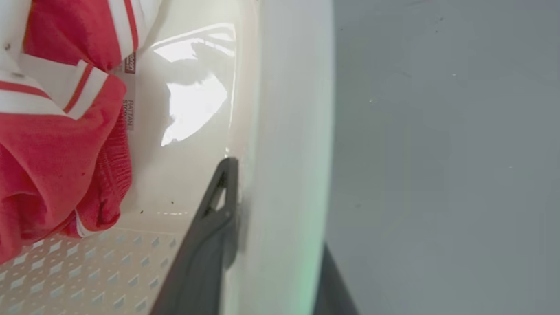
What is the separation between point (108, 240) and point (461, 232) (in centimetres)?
25.2

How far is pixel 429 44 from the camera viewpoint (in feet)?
0.712

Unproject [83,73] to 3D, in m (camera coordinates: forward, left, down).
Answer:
(0.193, 0.120, -0.051)

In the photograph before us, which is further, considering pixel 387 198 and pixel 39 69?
pixel 387 198

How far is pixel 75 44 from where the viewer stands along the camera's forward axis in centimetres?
20.1

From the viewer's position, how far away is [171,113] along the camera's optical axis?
0.802 ft

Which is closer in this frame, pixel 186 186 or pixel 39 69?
pixel 39 69

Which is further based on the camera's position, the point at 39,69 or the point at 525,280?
the point at 525,280

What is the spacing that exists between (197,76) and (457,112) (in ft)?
0.578

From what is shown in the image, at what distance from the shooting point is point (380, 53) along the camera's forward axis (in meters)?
0.220

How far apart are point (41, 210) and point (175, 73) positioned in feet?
0.408

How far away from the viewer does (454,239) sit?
25.3cm

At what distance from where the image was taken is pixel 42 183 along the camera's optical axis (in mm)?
172

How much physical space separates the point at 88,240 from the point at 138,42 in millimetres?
145

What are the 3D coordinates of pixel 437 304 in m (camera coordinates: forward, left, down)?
(0.268, -0.118, 0.110)

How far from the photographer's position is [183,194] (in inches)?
10.01

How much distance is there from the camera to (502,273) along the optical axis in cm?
25.8
